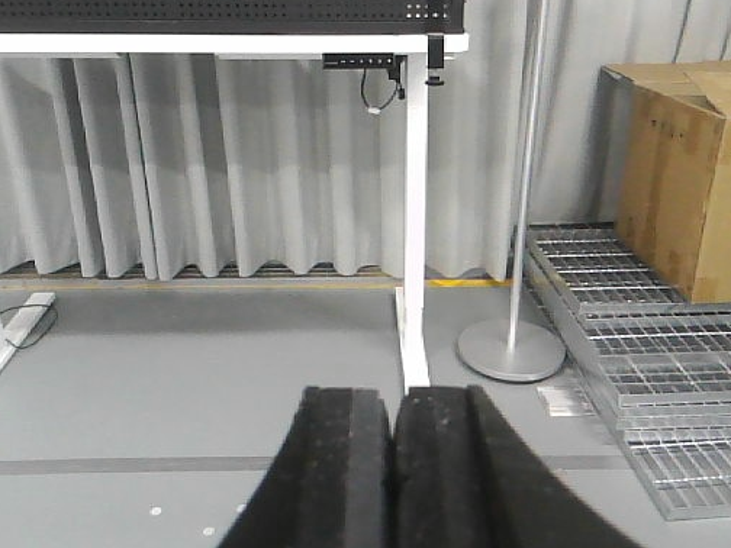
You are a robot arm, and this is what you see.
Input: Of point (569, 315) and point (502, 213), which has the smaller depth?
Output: Point (569, 315)
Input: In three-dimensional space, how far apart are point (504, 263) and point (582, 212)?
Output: Roughly 0.36 m
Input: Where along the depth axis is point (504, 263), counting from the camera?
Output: Roughly 2.22 m
